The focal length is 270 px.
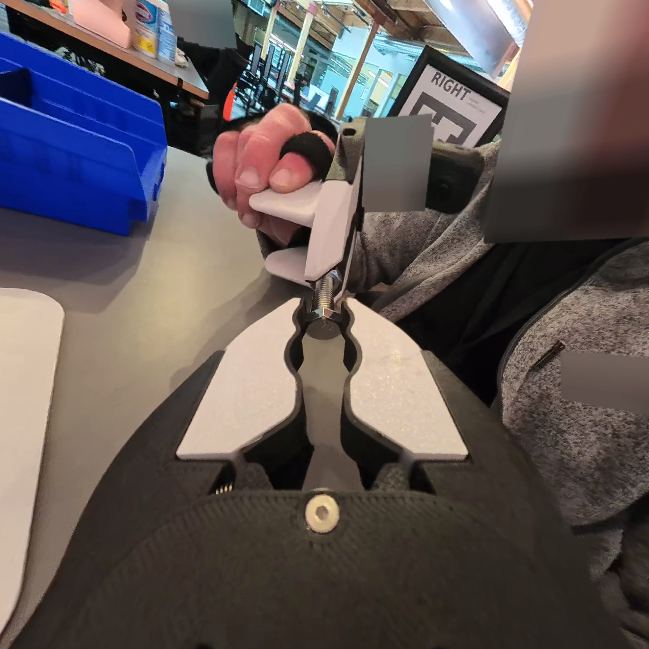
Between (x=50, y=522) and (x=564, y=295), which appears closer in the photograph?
(x=50, y=522)

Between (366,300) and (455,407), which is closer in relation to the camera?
(455,407)

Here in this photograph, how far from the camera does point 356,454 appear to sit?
7.4 cm

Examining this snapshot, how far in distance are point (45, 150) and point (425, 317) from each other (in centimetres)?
42.3

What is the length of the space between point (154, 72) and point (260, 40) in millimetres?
5511

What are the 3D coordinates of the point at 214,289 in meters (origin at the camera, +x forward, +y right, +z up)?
(0.317, -0.128, 0.041)

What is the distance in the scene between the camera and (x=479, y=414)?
0.235ft

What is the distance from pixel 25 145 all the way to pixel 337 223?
0.968ft

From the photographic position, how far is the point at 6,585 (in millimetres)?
119

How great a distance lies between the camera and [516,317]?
11.07 inches

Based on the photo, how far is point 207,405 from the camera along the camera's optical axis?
0.07m

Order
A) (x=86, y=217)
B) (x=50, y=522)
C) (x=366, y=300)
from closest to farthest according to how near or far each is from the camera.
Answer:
(x=50, y=522) → (x=86, y=217) → (x=366, y=300)

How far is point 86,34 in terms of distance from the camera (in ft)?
3.41

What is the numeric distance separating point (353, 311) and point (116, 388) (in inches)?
7.46

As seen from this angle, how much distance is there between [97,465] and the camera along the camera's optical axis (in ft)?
0.53

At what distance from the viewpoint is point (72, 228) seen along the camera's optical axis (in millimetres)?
286

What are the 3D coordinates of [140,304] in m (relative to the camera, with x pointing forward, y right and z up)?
(0.257, -0.174, 0.019)

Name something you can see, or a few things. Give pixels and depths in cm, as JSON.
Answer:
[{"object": "grey desk", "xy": [196, 267], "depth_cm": 33.1}, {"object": "silver threaded steel bolt", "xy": [324, 298], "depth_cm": 13.4}, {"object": "blue plastic bin", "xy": [81, 146], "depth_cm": 24.0}]
